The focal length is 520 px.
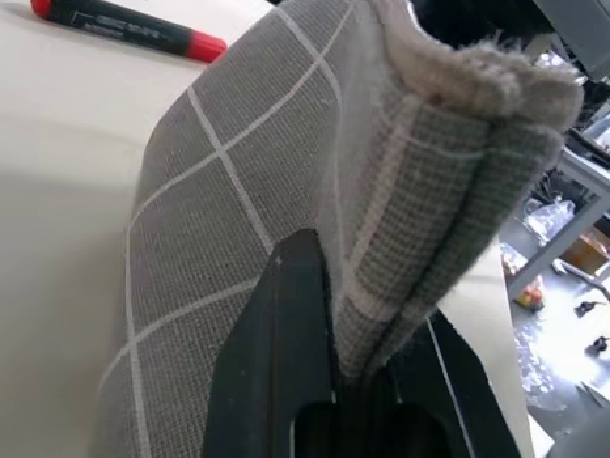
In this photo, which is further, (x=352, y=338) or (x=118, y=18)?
(x=118, y=18)

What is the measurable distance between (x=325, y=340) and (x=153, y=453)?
0.155 feet

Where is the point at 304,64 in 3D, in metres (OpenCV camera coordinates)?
(0.000, -0.040, 0.125)

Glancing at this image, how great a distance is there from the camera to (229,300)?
9.9 cm

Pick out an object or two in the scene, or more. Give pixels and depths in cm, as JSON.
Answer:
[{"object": "grey plaid pouch", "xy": [265, 238], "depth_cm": 10.4}]

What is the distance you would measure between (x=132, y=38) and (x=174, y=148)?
0.196 meters

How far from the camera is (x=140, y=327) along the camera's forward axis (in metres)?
0.115

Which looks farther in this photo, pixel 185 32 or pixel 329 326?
pixel 185 32

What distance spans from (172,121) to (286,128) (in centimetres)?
5.6

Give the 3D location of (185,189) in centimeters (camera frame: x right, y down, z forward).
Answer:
(-3.1, -1.0, 13.4)

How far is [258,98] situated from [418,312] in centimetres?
8.7

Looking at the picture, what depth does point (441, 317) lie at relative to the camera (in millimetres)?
70

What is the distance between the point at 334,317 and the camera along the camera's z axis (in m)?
0.065

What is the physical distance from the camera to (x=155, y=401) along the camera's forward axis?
9.7 centimetres

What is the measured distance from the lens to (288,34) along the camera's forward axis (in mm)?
135

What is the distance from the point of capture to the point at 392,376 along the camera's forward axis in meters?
0.061

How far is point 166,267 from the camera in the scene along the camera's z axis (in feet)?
0.399

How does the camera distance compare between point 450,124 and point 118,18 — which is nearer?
point 450,124
